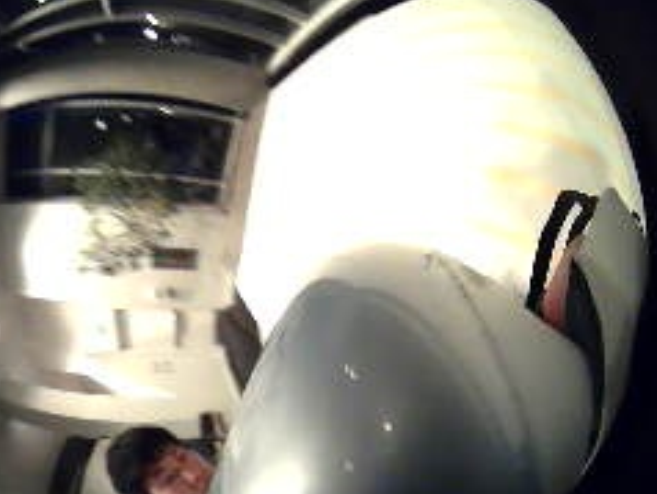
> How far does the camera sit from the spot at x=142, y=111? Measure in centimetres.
198.2
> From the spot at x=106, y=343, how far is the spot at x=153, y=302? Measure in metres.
1.250
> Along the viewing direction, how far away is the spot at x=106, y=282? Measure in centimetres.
195.8
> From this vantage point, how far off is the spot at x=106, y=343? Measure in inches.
79.9
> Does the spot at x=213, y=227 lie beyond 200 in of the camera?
no
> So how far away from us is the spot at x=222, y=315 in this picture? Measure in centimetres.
318.9
